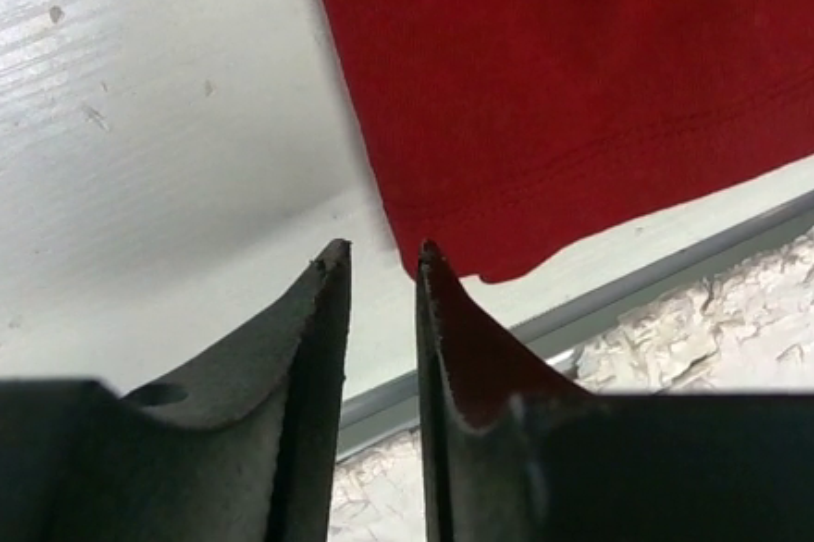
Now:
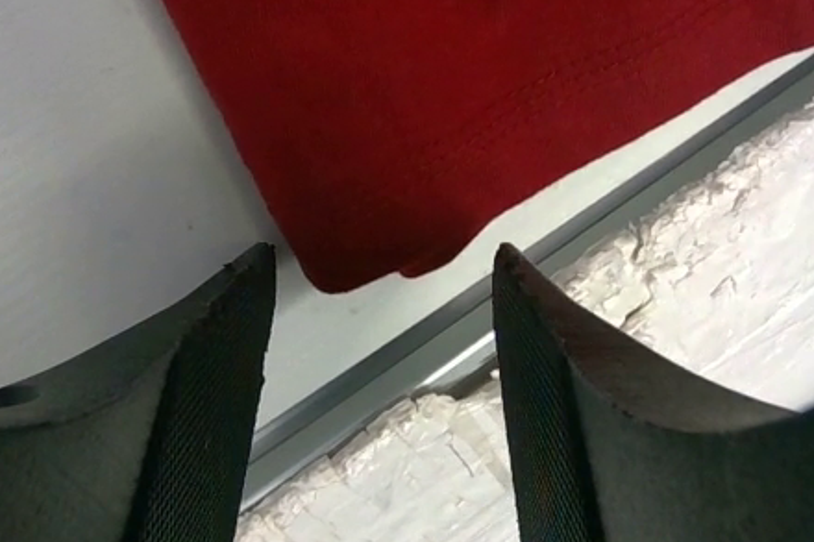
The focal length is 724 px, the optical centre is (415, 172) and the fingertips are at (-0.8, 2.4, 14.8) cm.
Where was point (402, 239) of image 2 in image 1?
[486, 249]
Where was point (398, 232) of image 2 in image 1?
[484, 242]
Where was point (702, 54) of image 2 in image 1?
[769, 132]
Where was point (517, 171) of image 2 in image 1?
[590, 207]
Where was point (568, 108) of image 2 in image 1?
[642, 161]
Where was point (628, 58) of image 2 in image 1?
[700, 126]
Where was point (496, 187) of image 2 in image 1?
[571, 218]
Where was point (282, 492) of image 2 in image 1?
[366, 454]
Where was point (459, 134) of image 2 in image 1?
[545, 169]
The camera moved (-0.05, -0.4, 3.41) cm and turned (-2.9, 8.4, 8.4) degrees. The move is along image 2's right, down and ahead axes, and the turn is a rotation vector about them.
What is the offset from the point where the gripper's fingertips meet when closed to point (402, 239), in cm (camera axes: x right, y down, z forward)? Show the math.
In image 1: (486, 249)
Lens distortion: small
Without the rotation = (486, 249) rotated by (2.9, -8.4, -8.4) degrees = (388, 209)
Parallax in y = 209 − 239 = -30 px
Pixels from centre = 209 − 172 = 37 px
Depth = (focal length × move down − pixels from centre × move ahead) ÷ parallax = (724 × (-0.4) − 37 × 3.41) ÷ (-30) = (-289.6 − 126.17) ÷ (-30) = -415.77 ÷ (-30) = 13.9 cm
Right of the camera = (x − centre x) × depth ÷ focal length = (402 − 415) × 13.9 ÷ 724 = -0.2 cm
Down from the camera = (y − centre y) × depth ÷ focal length = (239 − 172) × 13.9 ÷ 724 = 1.3 cm
Offset = (right, down, depth) − fingertips = (-0.2, 1.3, 13.9) − (-0.8, 2.4, 14.8) = (0.6, -1.1, -0.9) cm
If I closed now, would that point be between the fingertips? maybe
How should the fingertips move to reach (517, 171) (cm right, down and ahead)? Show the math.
In image 1: (590, 207)
Lens distortion: too large to triangulate
Depth by eye ≈ 15.2 cm
Right of the camera = (x − centre x) × depth ÷ focal length = (517 − 415) × 15.2 ÷ 724 = 2.1 cm
Down from the camera = (y − centre y) × depth ÷ focal length = (171 − 172) × 15.2 ÷ 724 = 0.0 cm
Offset = (right, down, depth) − fingertips = (2.1, 0.0, 15.2) − (-0.8, 2.4, 14.8) = (2.9, -2.4, 0.4) cm
If I closed now, would that point be between the fingertips? no
